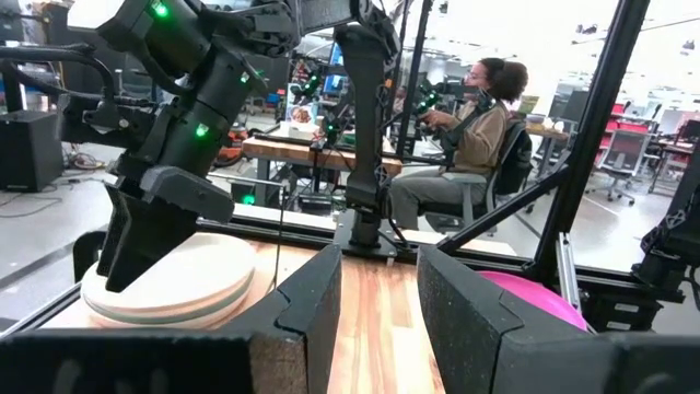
The spot at <516, 319> has a depth from the camera of 2.4 inches.
The spot at <588, 89> is more remote from the camera than the spot at <337, 344> by 6.1 inches.
The distance from the spot at <462, 171> to the spot at <516, 319> is 84.9 inches.
Measured from the camera, the spot at <35, 269> is 72.5 inches away.
The camera sees the spot at <131, 124> at a depth of 10.2 inches.
The depth of the spot at <462, 171> is 83.3 inches.
Judging by eye, the spot at <487, 127> is 79.9 inches from the camera.
The direct distance between the spot at <487, 127> and the spot at <35, 269> works out to 101.2 inches.
